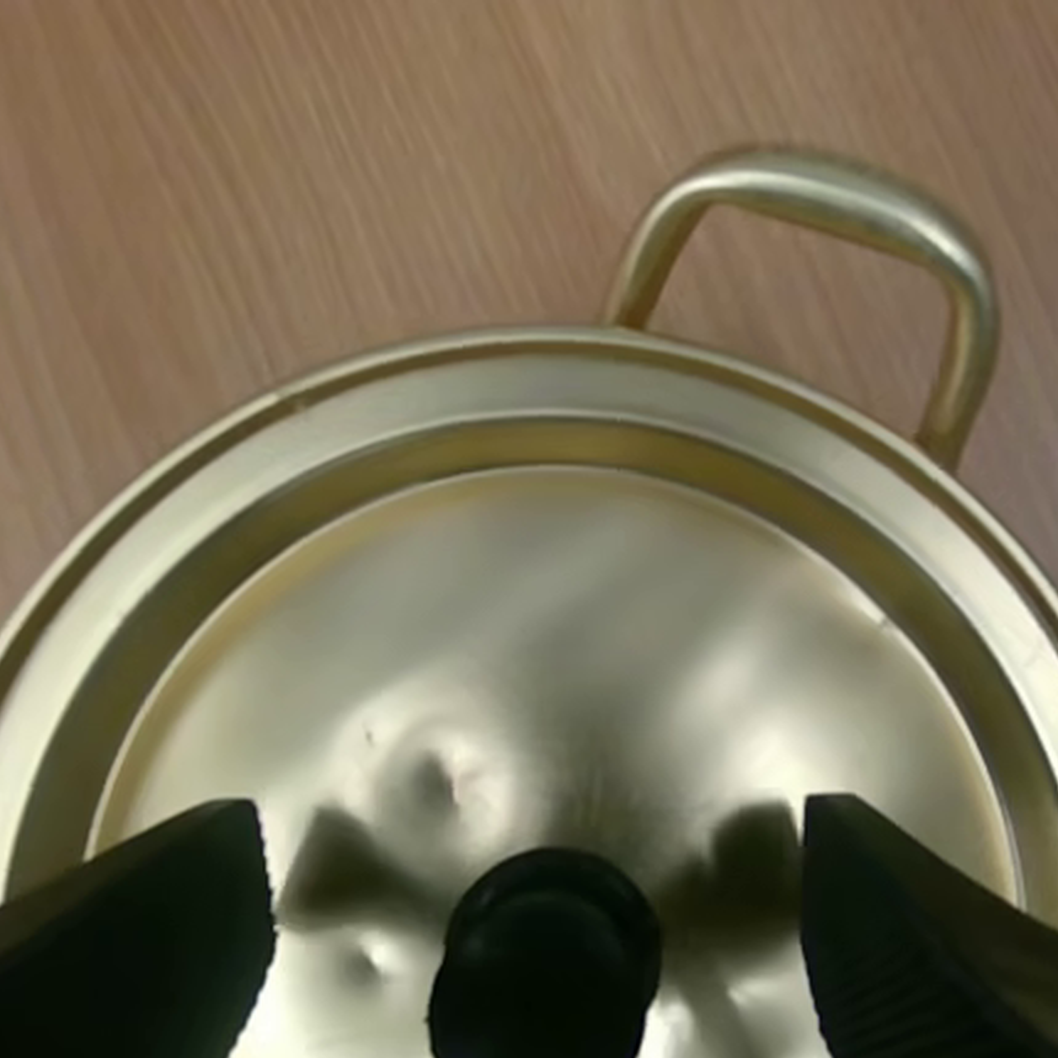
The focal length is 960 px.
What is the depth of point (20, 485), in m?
0.217
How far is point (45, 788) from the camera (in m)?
0.135
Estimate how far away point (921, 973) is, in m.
0.080
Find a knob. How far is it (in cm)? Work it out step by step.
Location: (547, 978)
Edge pixels: (442, 959), (646, 1013)
Span in the image = √((646 - 442)² + (1013 - 959)²) = 211 px
Real span ≈ 2.4 cm
Depth = focal length · real span / span in the image = 960 · 2.4 / 211 = 10.9 cm
